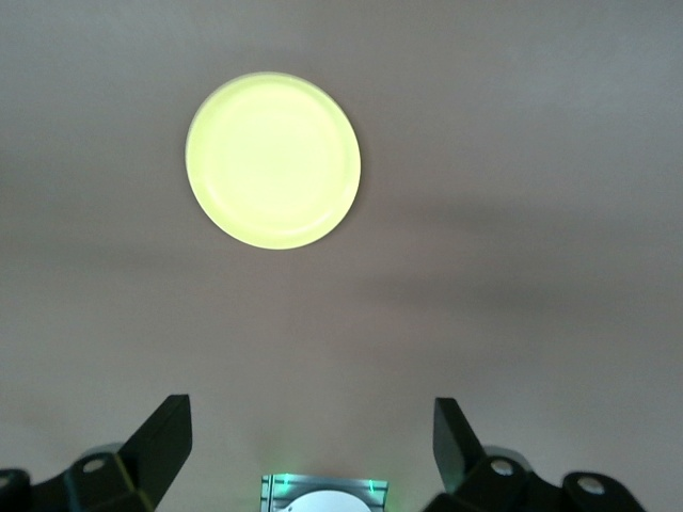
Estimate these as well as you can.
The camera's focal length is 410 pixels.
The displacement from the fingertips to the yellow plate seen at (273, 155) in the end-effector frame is 2.5in to the left, 5.4in up and 12.1in forward.
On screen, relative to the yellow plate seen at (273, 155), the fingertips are lower.
